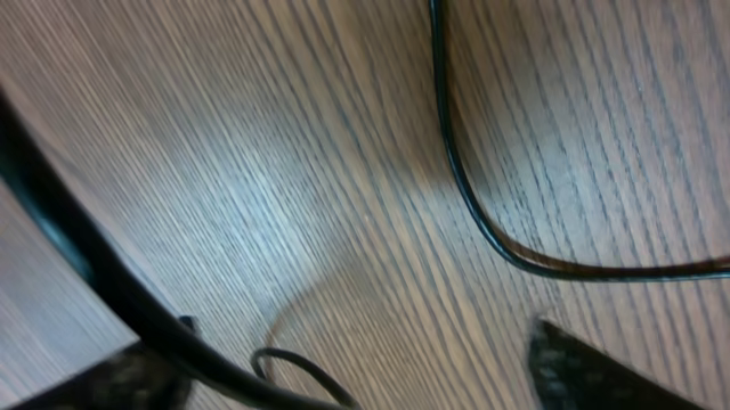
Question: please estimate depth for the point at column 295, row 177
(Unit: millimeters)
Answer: It's 173 millimeters away.

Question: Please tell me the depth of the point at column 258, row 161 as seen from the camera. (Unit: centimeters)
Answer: 17.3 centimeters.

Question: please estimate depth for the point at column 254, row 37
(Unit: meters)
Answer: 0.151 meters.

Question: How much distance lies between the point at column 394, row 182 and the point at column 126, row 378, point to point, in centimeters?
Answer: About 12.1 centimeters.

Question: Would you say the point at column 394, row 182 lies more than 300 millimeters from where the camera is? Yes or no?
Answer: No.

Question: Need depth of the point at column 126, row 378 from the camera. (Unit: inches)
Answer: I'd estimate 2.7 inches.

